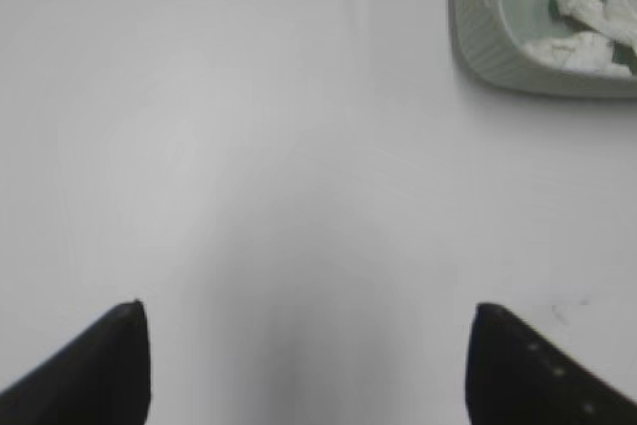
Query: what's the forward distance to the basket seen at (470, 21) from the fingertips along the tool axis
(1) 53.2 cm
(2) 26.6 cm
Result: (2)
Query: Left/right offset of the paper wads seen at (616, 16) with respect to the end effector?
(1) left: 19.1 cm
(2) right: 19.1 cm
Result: (2)
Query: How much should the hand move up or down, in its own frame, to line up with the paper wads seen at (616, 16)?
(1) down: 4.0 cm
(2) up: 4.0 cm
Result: (2)
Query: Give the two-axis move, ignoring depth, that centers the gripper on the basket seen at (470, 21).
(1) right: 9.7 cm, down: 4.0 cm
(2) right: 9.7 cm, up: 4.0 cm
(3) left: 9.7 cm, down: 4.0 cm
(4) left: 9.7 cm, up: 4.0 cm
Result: (2)
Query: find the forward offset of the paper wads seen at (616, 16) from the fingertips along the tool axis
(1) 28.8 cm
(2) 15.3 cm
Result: (1)
